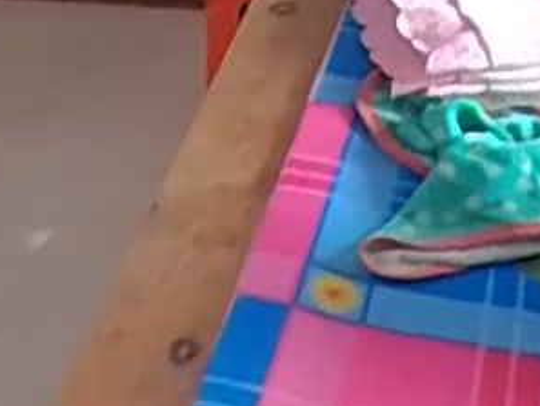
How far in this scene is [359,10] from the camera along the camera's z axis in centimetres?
104.6

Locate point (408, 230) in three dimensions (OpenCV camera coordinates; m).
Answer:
(0.097, 0.019, 0.856)

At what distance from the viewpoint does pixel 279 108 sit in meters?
1.020

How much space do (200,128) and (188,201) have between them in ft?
0.245

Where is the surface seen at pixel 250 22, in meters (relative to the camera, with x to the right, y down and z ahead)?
(-0.019, -0.168, 1.124)

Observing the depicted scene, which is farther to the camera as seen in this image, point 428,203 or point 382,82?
point 382,82

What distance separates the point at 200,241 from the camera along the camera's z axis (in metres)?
0.867

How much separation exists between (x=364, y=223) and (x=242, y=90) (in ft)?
0.614

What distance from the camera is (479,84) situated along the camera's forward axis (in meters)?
0.950

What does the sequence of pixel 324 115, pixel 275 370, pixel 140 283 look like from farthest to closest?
pixel 324 115
pixel 140 283
pixel 275 370

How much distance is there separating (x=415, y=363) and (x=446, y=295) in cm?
6.5

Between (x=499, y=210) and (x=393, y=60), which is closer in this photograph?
(x=499, y=210)

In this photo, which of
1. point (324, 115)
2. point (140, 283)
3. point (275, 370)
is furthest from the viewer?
point (324, 115)

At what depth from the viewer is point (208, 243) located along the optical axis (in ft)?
2.837

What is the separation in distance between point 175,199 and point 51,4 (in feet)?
5.013

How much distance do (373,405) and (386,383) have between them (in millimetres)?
21

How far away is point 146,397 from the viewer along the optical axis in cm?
73.4

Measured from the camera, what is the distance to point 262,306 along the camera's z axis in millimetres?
785

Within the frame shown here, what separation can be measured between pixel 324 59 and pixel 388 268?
254mm

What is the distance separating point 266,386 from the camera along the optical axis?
2.407 feet

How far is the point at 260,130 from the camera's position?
999 millimetres

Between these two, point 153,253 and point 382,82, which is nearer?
point 153,253

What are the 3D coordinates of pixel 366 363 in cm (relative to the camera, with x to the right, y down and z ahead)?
(6.0, 10.0, 76.7)
